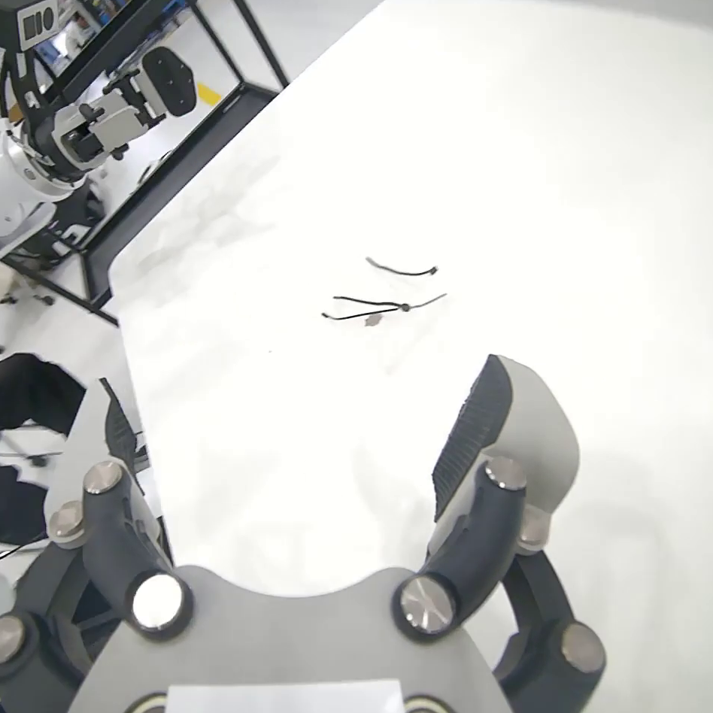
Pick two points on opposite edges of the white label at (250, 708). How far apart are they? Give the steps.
Physical size ≈ 3.3 cm
Opposite edges: (167, 708), (403, 708)
Apparent size = 403 − 167 = 236 px
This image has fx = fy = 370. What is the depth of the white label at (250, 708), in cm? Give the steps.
Depth = focal length × physical size / apparent size = 370 × 3.3 / 236 = 5.2 cm
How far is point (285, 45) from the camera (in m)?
1.96
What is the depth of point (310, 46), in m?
1.82
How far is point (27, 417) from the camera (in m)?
0.80
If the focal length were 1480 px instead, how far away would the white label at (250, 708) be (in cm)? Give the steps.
Depth = focal length × physical size / apparent size = 1480 × 3.3 / 236 = 20.7 cm
